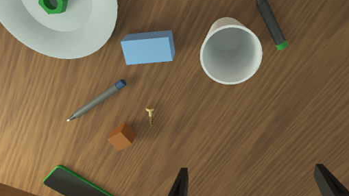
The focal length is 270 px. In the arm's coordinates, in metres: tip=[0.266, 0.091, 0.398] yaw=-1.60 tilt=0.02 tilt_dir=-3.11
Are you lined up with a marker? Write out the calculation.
Marker: pixel (270, 21)
Where the gripper would land: (224, 33)
Gap right in the picture: about 0.069 m
Gap up in the picture: about 0.020 m
Picture right, in the arm's axes = (cos(yaw), sin(yaw)) = (cos(-1.60), sin(-1.60)) = (-0.029, -1.000)
Picture up, in the arm's axes = (-sin(yaw), cos(yaw)) = (1.000, -0.029)
Move = gap right * picture right + gap up * picture up = 0.069 * (-0.029, -1.000) + 0.020 * (1.000, -0.029) = (0.018, -0.070) m
Goal = tip + move = (0.266, 0.091) + (0.018, -0.070) = (0.284, 0.021) m
Length of the move = sqrt(0.018^2 + (-0.070)^2) = 0.072 m
Lined up (within 0.02 m)? 0.072 >= 0.02, so no
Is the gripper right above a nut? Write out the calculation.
Nut: pixel (47, 4)
Where the gripper would land: (224, 33)
Gap right in the picture: about -0.264 m
Gap up in the picture: about 0.055 m
Picture right, in the arm's axes = (cos(yaw), sin(yaw)) = (cos(-1.60), sin(-1.60)) = (-0.029, -1.000)
Picture up, in the arm's axes = (-sin(yaw), cos(yaw)) = (1.000, -0.029)
Move = gap right * picture right + gap up * picture up = -0.264 * (-0.029, -1.000) + 0.055 * (1.000, -0.029) = (0.063, 0.262) m
Goal = tip + move = (0.266, 0.091) + (0.063, 0.262) = (0.329, 0.353) m
Length of the move = sqrt(0.063^2 + 0.262^2) = 0.269 m
Lined up (within 0.02 m)? 0.269 >= 0.02, so no
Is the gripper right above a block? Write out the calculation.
Block: pixel (148, 47)
Where the gripper would land: (224, 33)
Gap right in the picture: about -0.116 m
Gap up in the picture: about -0.006 m
Picture right, in the arm's axes = (cos(yaw), sin(yaw)) = (cos(-1.60), sin(-1.60)) = (-0.029, -1.000)
Picture up, in the arm's axes = (-sin(yaw), cos(yaw)) = (1.000, -0.029)
Move = gap right * picture right + gap up * picture up = -0.116 * (-0.029, -1.000) + (-0.006) * (1.000, -0.029) = (-0.003, 0.116) m
Goal = tip + move = (0.266, 0.091) + (-0.003, 0.116) = (0.263, 0.207) m
Length of the move = sqrt((-0.003)^2 + 0.116^2) = 0.116 m
Lined up (within 0.02 m)? 0.116 >= 0.02, so no
